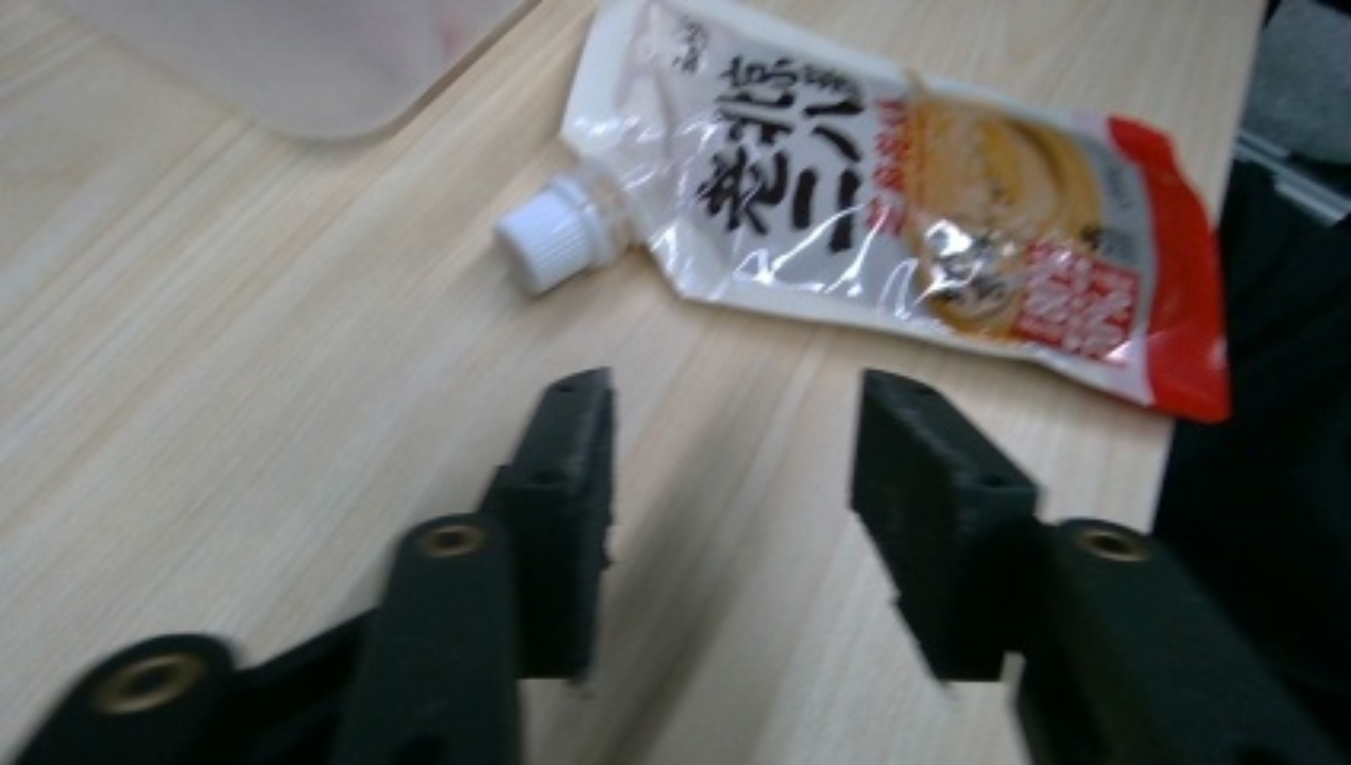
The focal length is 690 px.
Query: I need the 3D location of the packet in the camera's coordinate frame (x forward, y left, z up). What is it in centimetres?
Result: [15.3, -3.8, 4.2]
